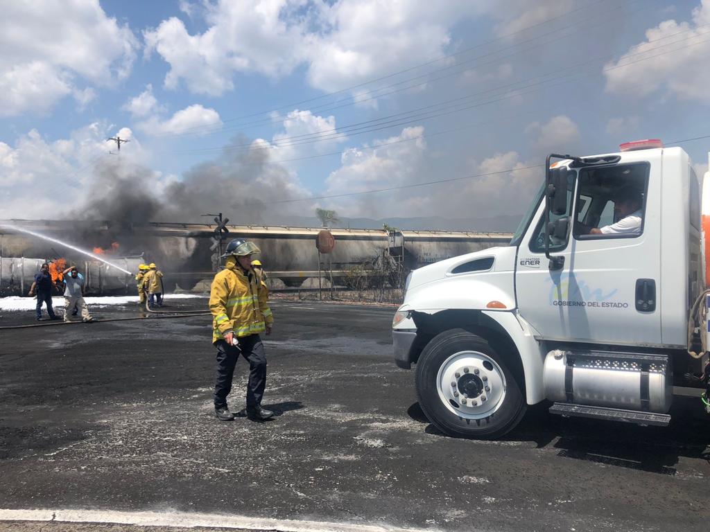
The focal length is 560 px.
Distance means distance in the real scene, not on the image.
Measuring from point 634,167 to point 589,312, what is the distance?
1.24 meters

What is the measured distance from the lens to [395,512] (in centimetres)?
358

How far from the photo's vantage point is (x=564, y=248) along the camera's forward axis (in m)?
4.69

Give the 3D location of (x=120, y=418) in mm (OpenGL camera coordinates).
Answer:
(-2461, -1608, -5891)

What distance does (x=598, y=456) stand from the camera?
15.1 ft

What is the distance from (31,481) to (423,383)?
3.23 m

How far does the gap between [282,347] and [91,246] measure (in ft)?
78.3

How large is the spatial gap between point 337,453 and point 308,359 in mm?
4913

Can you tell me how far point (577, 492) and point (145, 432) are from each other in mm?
3828

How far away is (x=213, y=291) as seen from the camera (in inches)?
216

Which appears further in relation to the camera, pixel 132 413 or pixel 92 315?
pixel 92 315

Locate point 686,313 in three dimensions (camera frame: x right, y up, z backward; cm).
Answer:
(251, -36, -424)

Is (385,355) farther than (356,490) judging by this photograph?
Yes

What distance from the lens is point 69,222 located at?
3061 centimetres

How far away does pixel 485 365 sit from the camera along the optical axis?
4957mm

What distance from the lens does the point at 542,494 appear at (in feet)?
12.6

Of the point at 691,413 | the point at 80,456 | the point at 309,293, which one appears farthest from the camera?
the point at 309,293

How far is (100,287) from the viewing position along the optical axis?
26.5 meters

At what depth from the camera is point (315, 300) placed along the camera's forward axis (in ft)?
98.2

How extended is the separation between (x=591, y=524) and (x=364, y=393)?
3709 millimetres

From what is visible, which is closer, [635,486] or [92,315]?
[635,486]

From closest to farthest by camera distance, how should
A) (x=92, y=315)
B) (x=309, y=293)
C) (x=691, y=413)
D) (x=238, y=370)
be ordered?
1. (x=691, y=413)
2. (x=238, y=370)
3. (x=92, y=315)
4. (x=309, y=293)

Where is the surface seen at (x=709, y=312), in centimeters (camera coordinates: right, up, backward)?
(262, -35, -414)
